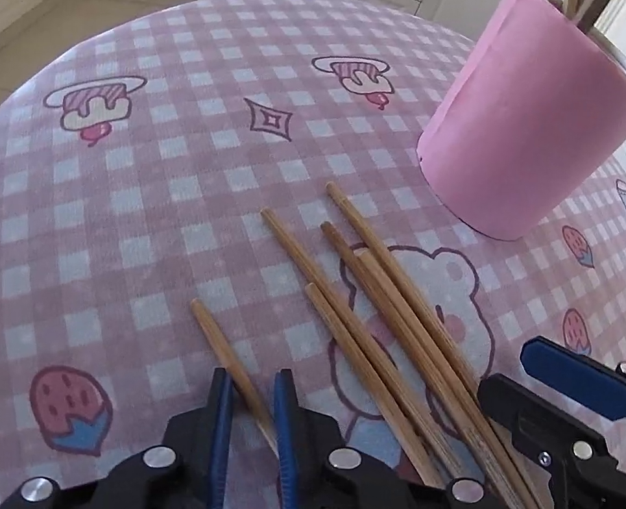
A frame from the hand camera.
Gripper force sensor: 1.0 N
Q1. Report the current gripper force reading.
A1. The gripper force reading is 1.0 N.

Q2. what depth is the checked table near column 133, row 220 at
Give it in cm.
A2. About 14.0 cm.

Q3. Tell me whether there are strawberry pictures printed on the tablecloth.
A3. Yes, strawberry pictures are printed on it.

Q4. For this image, determine the depth of the pink holder near column 536, row 123. Give it in cm.
A4. About 13.4 cm.

Q5. how far apart the pink holder near column 536, row 123 and the checked table near column 133, row 220
Give it in cm.
A5. About 16.0 cm.

Q6. Which of the outermost chopstick near column 231, row 356 and the point at column 403, row 215 is at the greater distance from the camera?
A6. The point at column 403, row 215.

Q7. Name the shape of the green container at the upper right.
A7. It's pink, not green, and cylindrical.

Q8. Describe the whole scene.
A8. Several thin wooden sticks lie on a pink and white checked tablecloth printed with cartoon strawberries, desserts and a bear-like character. A pink cylindrical container with items in it stands at the upper right. Dark gripper fingers with blue pads reach in from the bottom, around one of the sticks.

